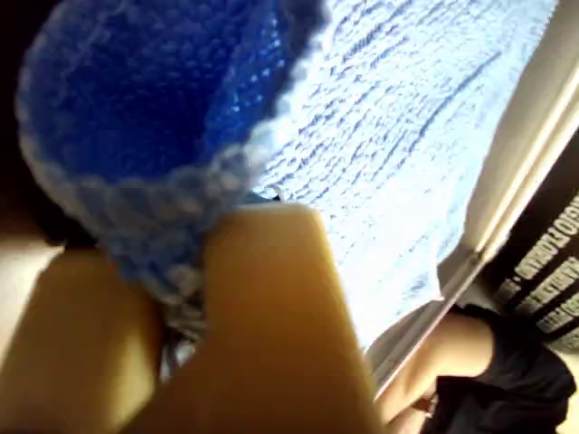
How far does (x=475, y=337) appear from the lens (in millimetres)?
807

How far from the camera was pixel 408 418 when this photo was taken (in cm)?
80.0

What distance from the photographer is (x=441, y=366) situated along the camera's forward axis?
30.74 inches

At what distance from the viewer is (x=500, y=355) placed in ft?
2.697

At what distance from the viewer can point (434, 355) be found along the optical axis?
30.42 inches

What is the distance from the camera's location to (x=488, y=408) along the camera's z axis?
0.866 m

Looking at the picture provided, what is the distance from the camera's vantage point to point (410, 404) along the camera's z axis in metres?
0.796

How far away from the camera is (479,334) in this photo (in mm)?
814

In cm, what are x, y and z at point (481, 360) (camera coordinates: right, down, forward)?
(35.8, 23.5, 80.7)

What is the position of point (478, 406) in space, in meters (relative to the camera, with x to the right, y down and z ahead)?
(0.378, 0.337, 0.866)

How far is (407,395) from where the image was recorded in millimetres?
784
